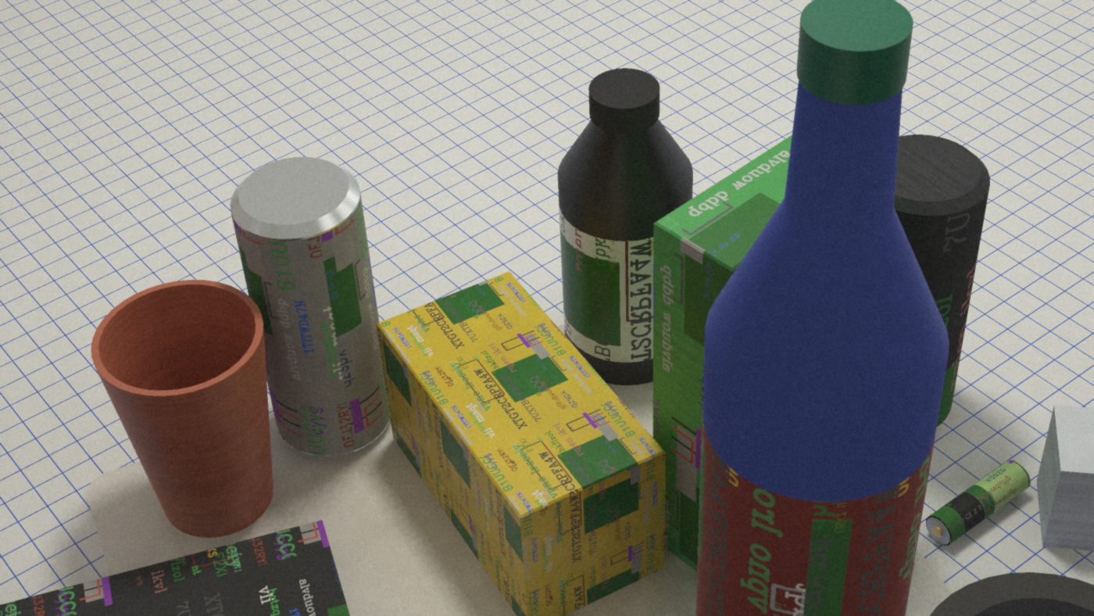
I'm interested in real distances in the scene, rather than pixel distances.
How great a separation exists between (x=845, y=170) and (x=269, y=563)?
0.329 meters

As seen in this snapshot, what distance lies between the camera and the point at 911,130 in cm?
91.5

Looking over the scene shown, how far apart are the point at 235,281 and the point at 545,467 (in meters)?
0.267

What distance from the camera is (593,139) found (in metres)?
0.706

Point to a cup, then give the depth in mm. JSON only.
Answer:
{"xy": [200, 424], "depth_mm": 659}

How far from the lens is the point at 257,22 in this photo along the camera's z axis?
3.367ft

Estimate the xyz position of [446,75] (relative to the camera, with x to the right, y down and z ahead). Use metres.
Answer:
(-0.059, -0.136, 0.974)

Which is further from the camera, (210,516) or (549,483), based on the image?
(210,516)

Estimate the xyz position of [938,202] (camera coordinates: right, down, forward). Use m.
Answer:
(0.154, -0.042, 0.654)

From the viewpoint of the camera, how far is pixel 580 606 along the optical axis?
2.219 feet

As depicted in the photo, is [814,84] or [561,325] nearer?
[814,84]

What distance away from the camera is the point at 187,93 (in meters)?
0.971

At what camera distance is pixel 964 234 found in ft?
2.183

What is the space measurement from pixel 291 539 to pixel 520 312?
13.5 centimetres

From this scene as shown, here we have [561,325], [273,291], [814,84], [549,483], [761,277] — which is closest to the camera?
[814,84]

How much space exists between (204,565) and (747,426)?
0.275 meters

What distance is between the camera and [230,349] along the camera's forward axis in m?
0.708

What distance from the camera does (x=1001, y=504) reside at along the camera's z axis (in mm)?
702
